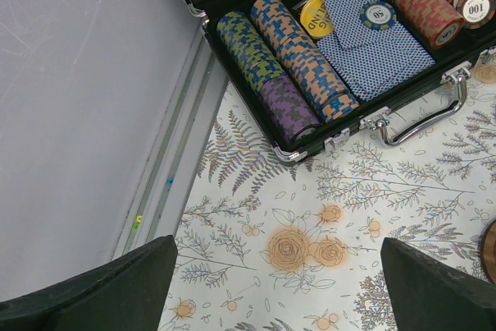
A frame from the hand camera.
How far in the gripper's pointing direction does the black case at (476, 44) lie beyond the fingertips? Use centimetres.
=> 26.2 centimetres along the approach axis.
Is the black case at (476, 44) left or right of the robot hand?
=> Right, no doubt.
